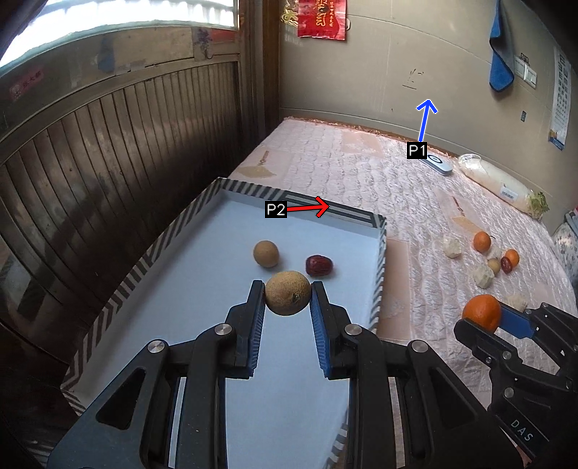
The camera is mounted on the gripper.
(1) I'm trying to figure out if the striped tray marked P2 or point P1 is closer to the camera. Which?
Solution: striped tray marked P2
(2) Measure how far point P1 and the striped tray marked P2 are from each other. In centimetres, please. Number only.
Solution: 70.6
